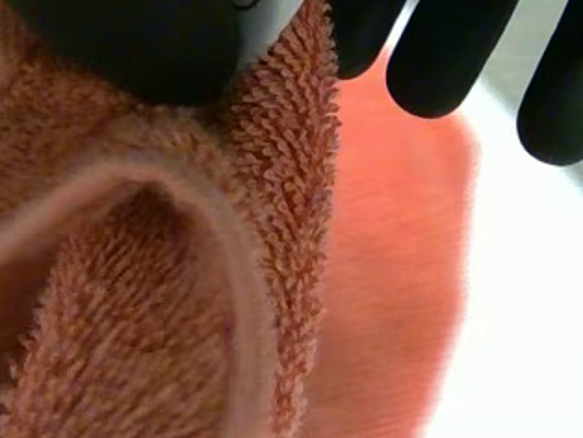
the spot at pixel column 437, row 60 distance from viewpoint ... 0.128m.
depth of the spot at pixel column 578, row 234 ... 0.519m.
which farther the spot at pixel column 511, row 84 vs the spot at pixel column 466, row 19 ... The spot at pixel column 511, row 84.
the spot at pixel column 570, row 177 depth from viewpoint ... 0.612m.
